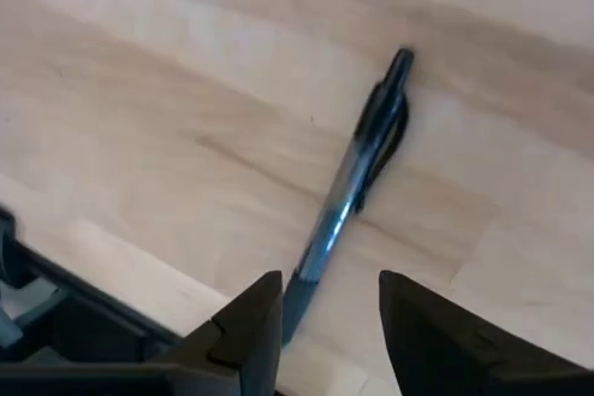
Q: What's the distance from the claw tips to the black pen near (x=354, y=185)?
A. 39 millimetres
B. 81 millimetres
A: A
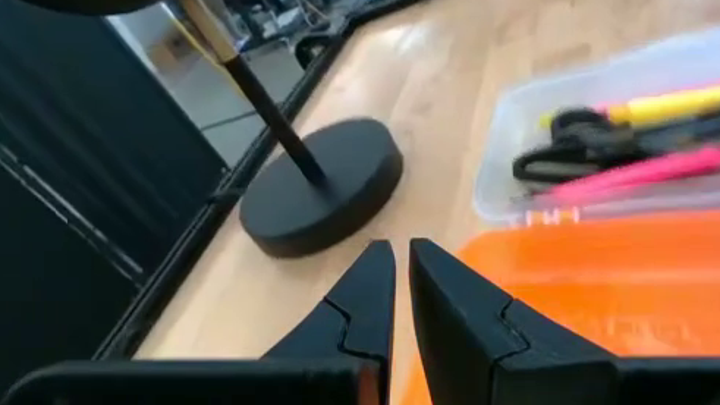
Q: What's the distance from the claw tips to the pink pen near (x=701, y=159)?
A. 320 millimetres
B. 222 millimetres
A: B
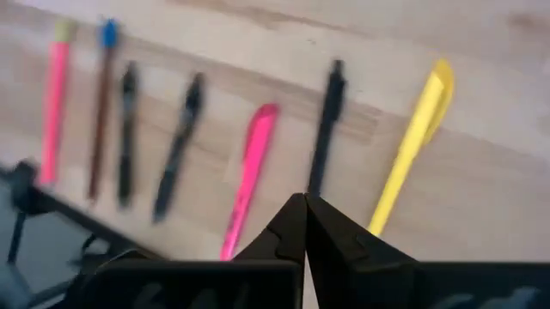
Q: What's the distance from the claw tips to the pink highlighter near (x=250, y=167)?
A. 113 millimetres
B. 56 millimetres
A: A
